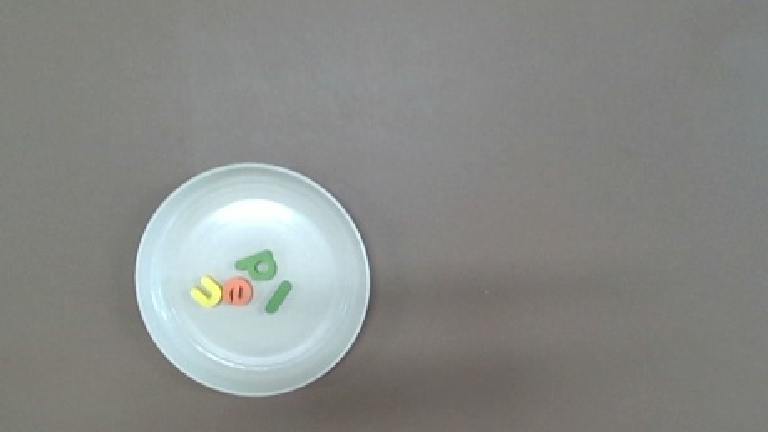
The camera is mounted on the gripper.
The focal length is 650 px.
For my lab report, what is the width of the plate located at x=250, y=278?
About 19.7 centimeters
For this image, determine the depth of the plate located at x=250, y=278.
About 56.6 centimeters
